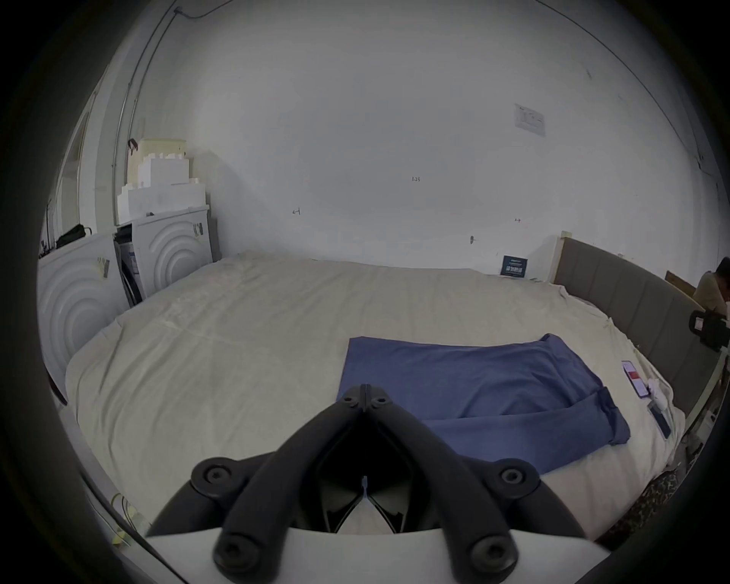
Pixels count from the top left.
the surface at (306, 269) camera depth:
95.2 cm
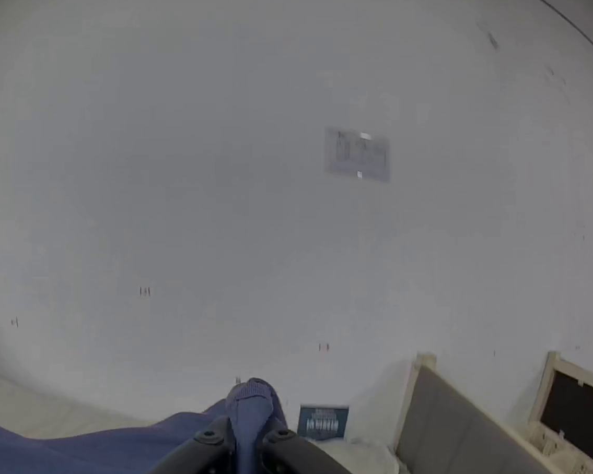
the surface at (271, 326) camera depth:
91.0 cm
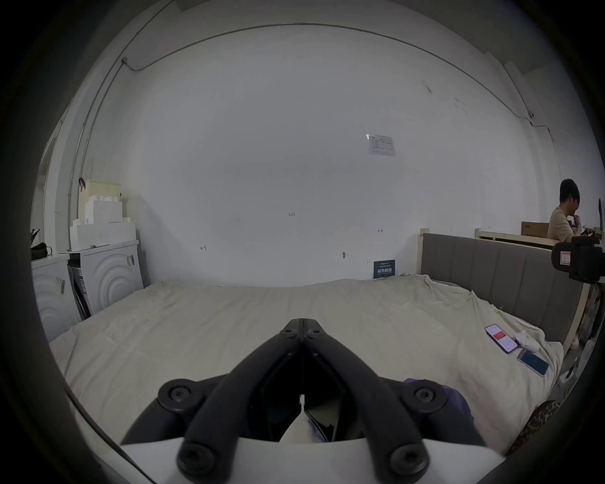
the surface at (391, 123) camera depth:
109.0 cm
